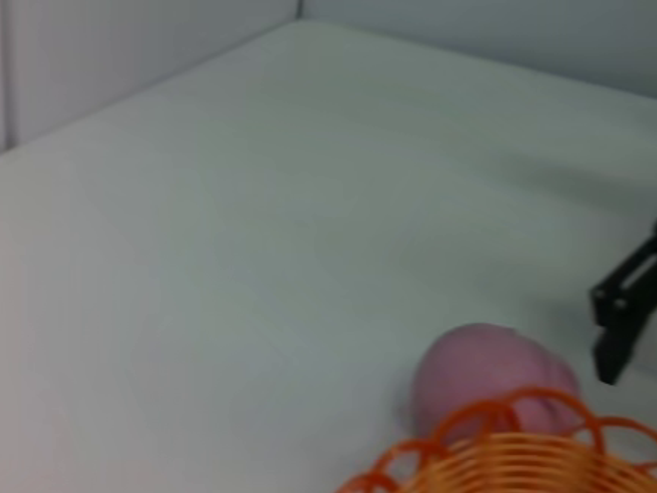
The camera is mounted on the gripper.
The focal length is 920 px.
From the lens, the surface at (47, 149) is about 61.2cm away.
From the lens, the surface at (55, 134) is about 63.4cm away.
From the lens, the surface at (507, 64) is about 88.7cm away.
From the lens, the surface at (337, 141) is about 67.5cm away.
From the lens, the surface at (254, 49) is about 84.3cm away.
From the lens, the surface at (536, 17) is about 85.8cm away.
